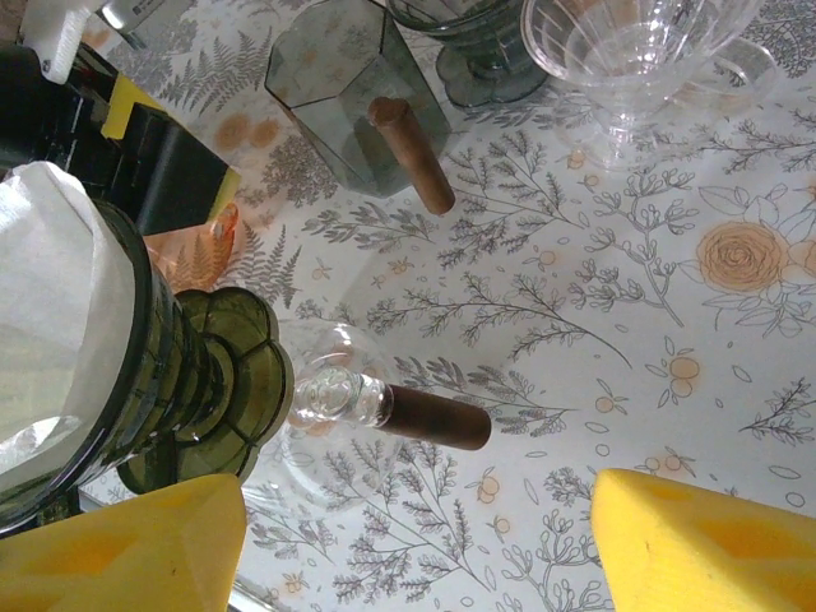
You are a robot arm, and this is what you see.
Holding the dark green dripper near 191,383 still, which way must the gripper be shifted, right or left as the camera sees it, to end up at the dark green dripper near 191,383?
Left
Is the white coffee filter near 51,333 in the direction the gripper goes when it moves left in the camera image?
Yes
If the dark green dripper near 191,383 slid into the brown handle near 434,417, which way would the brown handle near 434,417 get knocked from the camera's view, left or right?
Right
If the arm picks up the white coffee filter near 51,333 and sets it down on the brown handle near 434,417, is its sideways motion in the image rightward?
Yes
